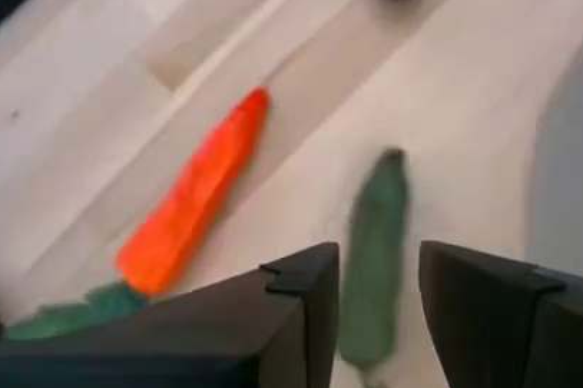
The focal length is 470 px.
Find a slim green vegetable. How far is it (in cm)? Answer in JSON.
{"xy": [373, 269], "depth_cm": 25.3}
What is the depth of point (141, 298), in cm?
26.8
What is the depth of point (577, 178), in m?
0.275
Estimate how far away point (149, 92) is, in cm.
31.3
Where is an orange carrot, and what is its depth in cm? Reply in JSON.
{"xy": [192, 198], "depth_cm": 26.9}
